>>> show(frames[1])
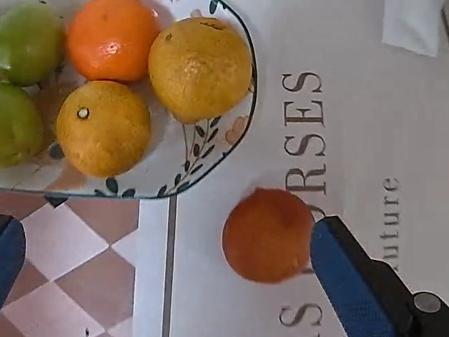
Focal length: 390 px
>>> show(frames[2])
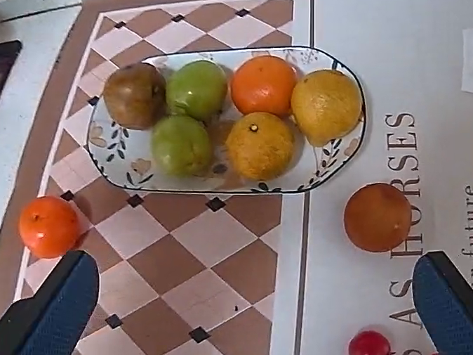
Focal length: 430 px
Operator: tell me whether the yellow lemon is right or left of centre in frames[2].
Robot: right
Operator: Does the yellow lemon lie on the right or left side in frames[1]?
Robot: left
